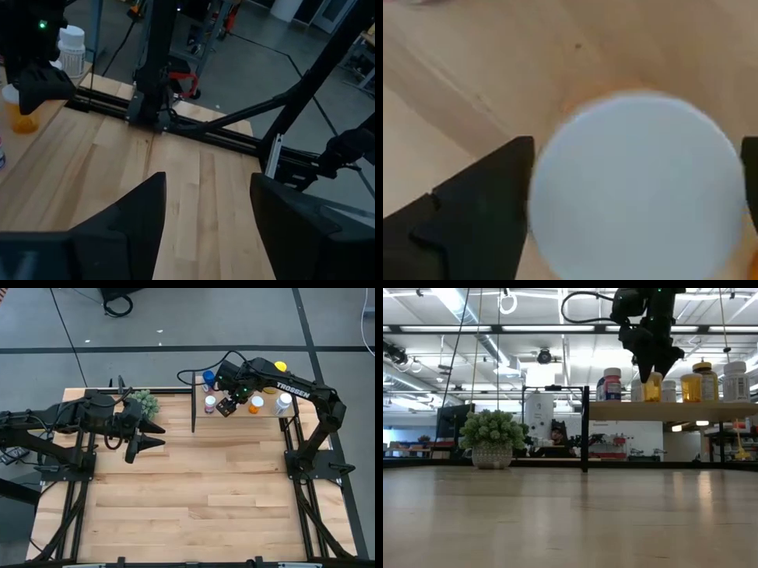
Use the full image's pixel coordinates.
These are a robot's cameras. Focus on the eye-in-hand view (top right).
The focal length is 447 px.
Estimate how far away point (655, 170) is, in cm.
9.1
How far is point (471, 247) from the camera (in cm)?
6.7
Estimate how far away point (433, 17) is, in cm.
14.7
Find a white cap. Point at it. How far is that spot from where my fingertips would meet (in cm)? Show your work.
Where the fingertips would meet: pixel (643, 152), depth ≈ 10.9 cm
White cap: pixel (636, 187), depth ≈ 9.1 cm
Forward = object depth - fingertip depth = 9.1 - 10.9 = -1.8 cm
Right of the fingertips ≈ -0.3 cm
Down from the fingertips ≈ 0.4 cm
Total distance = sqrt(forward^2 + right^2 + down^2) = sqrt((-1.8)^2 + (-0.3)^2 + 0.4^2) = 1.9 cm
